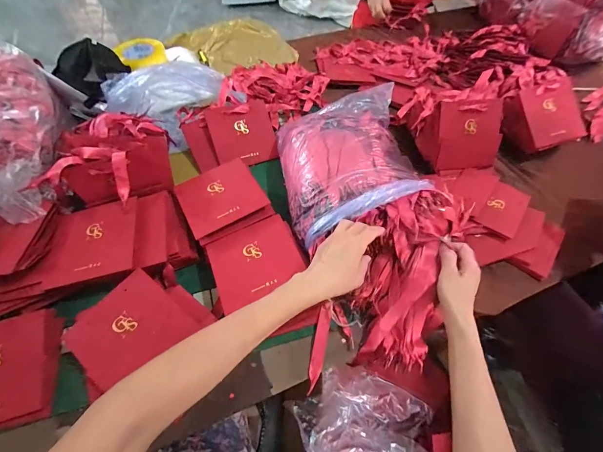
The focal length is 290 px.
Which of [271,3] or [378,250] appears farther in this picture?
[271,3]

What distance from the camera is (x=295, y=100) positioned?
0.76 metres

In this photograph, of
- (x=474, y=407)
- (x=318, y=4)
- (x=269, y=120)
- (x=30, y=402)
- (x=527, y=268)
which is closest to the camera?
(x=474, y=407)

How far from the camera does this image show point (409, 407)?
2.429ft

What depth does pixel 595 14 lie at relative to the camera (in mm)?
810

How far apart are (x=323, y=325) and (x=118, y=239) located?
0.36 m

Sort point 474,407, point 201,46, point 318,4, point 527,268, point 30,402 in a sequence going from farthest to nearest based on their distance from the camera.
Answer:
1. point 318,4
2. point 201,46
3. point 527,268
4. point 30,402
5. point 474,407

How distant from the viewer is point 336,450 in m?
0.58

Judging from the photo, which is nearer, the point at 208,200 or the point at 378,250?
the point at 378,250

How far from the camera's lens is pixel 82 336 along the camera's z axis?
0.41 metres

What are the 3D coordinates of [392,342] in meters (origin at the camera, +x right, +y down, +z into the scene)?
(0.145, 0.186, 0.465)

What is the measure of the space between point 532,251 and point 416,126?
0.35 m

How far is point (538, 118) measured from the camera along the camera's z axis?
0.67 meters

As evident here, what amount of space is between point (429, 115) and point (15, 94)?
0.78 m

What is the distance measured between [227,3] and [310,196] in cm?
194.0

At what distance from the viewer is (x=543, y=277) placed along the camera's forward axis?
53.6 centimetres

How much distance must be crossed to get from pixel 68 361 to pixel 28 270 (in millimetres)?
155

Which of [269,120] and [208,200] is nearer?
[208,200]

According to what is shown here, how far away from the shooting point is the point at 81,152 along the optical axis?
1.545ft

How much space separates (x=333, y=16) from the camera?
6.041ft

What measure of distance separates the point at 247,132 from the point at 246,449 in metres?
0.60

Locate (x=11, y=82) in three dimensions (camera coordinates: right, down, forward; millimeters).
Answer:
(-491, -243, 491)

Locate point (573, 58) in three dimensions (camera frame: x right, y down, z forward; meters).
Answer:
(0.825, -0.507, 0.893)
